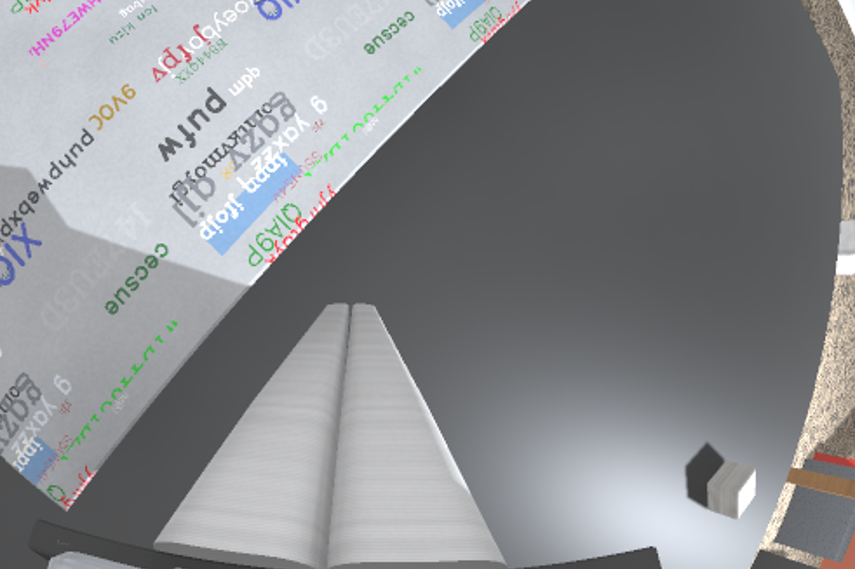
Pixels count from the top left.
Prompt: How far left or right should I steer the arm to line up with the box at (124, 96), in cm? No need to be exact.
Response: 4 centimetres to the left.

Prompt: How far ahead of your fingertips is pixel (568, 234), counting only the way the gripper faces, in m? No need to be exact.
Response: 0.07 metres.

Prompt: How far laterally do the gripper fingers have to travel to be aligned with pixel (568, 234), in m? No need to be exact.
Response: 0.08 metres to the right.

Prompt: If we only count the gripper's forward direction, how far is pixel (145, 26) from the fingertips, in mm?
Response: 14 millimetres.

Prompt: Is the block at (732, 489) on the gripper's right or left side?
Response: Right.

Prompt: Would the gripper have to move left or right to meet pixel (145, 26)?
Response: Left.

